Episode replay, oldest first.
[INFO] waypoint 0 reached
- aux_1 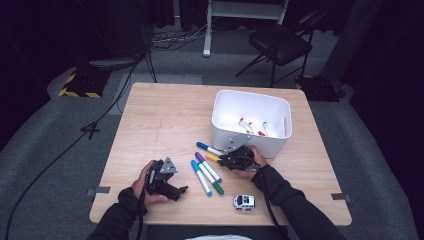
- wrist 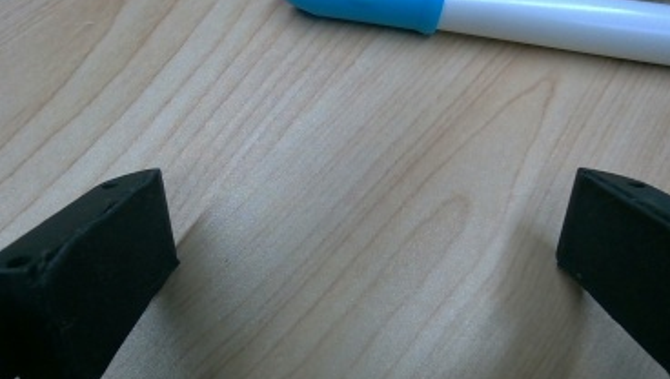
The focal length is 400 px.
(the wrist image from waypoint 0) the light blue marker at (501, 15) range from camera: 110 mm
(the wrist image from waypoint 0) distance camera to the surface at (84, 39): 121 mm
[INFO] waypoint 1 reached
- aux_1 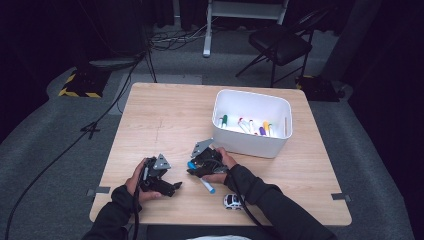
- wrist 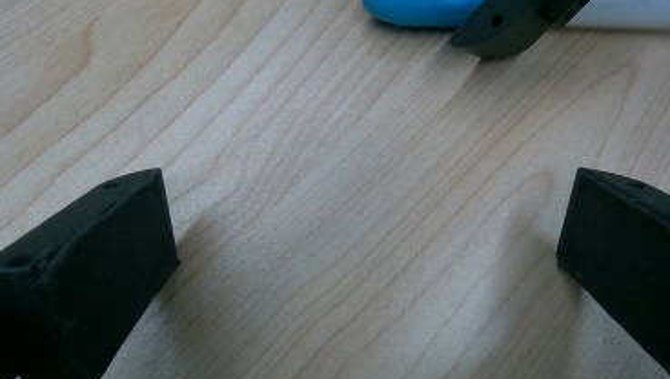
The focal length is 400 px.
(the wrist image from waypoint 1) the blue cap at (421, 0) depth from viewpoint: 111 mm
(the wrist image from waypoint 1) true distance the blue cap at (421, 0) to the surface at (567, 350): 96 mm
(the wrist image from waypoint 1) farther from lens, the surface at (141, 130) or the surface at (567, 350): The surface at (141, 130)
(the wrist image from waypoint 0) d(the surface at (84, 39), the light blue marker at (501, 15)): 122 mm
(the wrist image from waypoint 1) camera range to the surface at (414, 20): 116 mm
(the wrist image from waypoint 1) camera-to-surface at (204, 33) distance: 121 mm
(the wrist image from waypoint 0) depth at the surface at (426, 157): 105 mm
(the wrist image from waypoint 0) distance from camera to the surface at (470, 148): 106 mm
